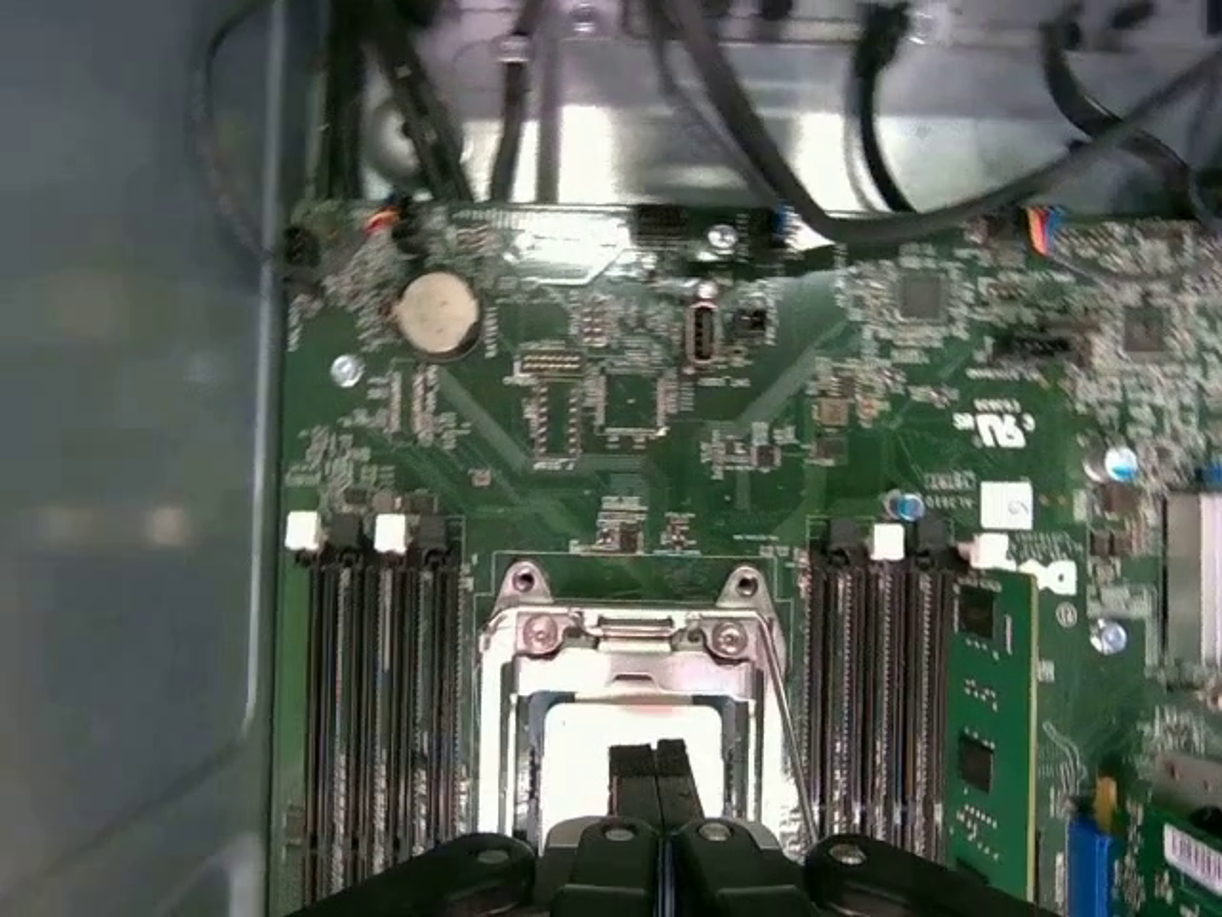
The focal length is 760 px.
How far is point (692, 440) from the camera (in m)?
0.192
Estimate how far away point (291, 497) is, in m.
0.191
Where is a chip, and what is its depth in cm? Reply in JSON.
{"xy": [978, 619], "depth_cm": 17.4}
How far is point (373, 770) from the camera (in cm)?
18.8
